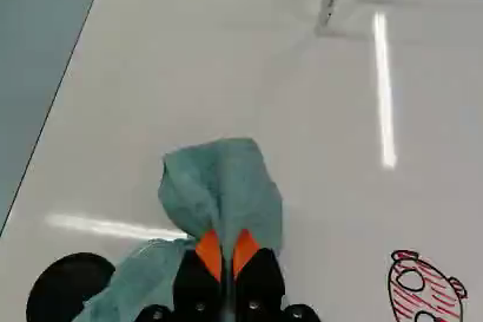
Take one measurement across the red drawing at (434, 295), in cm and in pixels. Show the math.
Real size ≈ 6.8 cm
Endpoints: (389, 290), (461, 299)
Size in the image = √((461 - 389)² + (299 - 290)²) = 73 px
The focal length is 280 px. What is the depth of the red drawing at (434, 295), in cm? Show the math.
Depth = focal length · real size / size in the image = 280 · 6.8 / 73 = 26.1 cm
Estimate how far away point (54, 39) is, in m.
1.455
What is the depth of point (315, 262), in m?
0.272
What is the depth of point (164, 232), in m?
0.284
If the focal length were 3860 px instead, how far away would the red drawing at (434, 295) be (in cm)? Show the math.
Depth = focal length · real size / size in the image = 3860 · 6.8 / 73 = 359.6 cm
